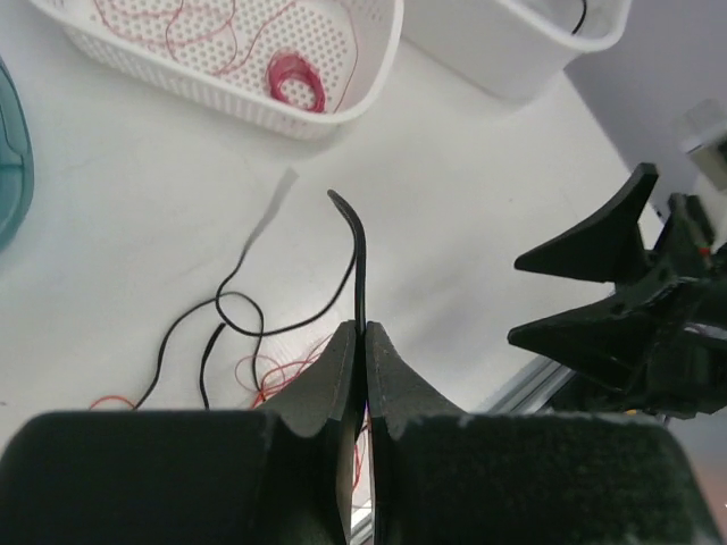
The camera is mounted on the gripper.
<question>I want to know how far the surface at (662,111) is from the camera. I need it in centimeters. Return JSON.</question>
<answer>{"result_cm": 65.5}</answer>
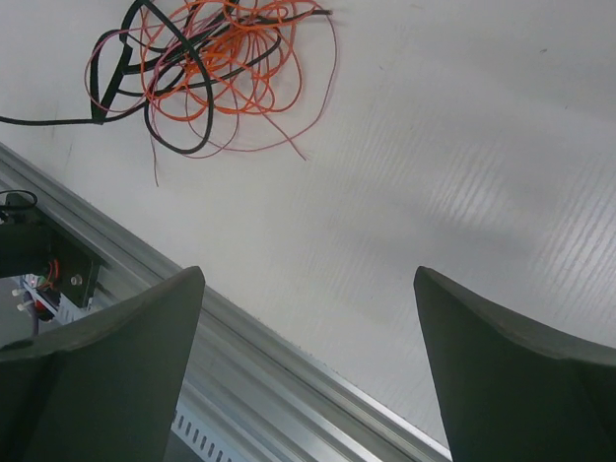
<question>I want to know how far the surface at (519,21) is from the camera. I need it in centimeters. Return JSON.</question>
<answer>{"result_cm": 22.8}</answer>
